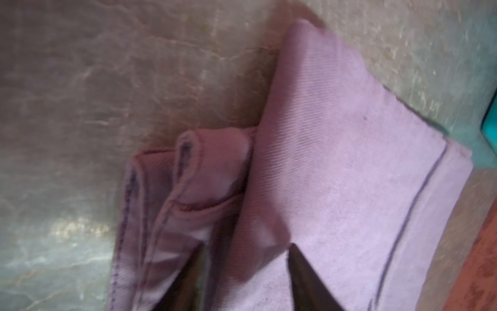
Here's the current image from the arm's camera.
Looking through the gripper camera, what's the vertical distance between the gripper's aim line and the cloth located at (x=358, y=177)?
[A] down 2.3 cm
[B] up 2.3 cm
Answer: [B]
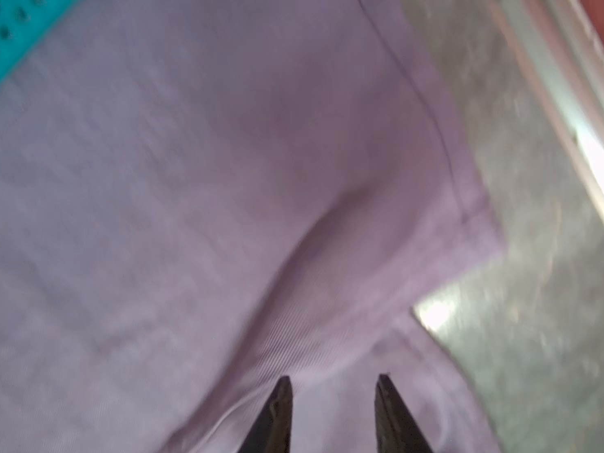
Looking through the gripper camera, what's the vertical distance between the gripper's aim line and the cloth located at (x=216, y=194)?
[A] up 4.2 cm
[B] down 4.2 cm
Answer: [A]
